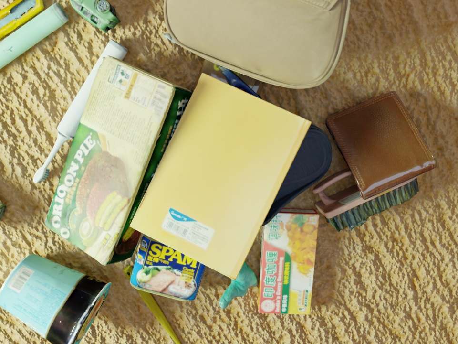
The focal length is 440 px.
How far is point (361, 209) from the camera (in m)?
0.57
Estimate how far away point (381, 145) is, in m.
0.56
